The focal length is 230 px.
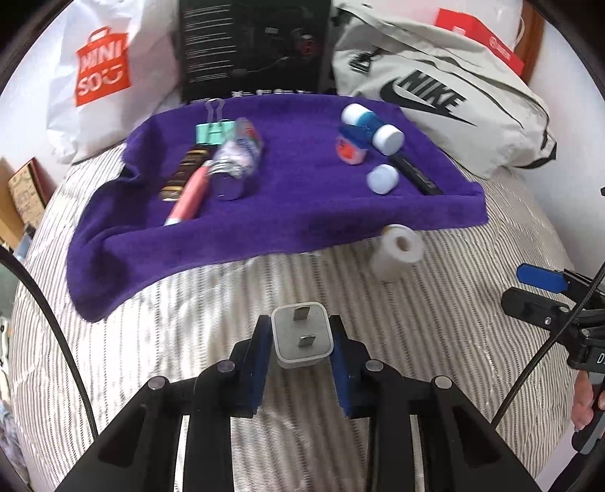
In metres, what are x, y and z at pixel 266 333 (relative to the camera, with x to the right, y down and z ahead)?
(-0.014, 0.032, 0.099)

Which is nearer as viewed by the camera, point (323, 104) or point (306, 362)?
point (306, 362)

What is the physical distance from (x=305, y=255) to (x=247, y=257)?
4.0 cm

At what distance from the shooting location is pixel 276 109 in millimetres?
244

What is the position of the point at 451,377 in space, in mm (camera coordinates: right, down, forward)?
(105, 79, 121)

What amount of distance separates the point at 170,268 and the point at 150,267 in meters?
0.015

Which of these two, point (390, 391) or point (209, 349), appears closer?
point (390, 391)

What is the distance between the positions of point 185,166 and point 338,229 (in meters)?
0.151

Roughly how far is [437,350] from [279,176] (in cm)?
18.8

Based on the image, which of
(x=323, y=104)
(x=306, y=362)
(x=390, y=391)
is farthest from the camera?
(x=323, y=104)

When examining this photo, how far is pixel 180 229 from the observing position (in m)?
0.122

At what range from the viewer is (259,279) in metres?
0.150

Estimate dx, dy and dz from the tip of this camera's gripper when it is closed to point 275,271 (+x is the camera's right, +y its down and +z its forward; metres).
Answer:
(-0.015, -0.029, 0.023)

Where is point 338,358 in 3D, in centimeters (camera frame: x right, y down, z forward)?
(1.6, 3.9, 8.8)

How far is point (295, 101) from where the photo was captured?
0.795 feet

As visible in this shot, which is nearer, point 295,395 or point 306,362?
point 306,362

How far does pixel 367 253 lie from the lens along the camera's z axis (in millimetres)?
167

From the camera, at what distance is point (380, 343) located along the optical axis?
133 mm

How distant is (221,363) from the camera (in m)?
0.077

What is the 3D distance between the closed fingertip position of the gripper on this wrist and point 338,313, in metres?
0.027

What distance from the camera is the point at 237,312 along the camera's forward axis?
5.39 inches

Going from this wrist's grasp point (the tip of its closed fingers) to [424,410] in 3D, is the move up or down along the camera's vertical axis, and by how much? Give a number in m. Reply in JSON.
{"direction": "down", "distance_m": 0.017}

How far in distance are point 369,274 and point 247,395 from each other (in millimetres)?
119

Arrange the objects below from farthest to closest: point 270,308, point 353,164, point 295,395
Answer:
point 353,164, point 270,308, point 295,395

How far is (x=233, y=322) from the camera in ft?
0.437

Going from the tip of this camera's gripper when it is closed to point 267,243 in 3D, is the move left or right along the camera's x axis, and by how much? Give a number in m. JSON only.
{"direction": "left", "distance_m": 0.020}
